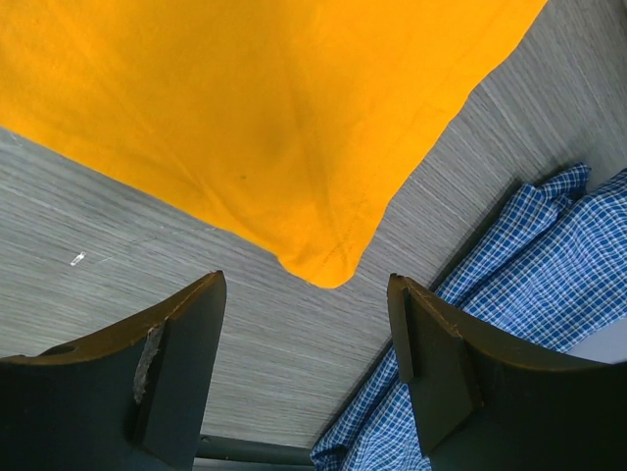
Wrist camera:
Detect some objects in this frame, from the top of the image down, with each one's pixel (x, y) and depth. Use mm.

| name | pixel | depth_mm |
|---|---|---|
| orange cloth | [290, 128] | 185 |
| blue checkered cloth | [551, 272] | 258 |

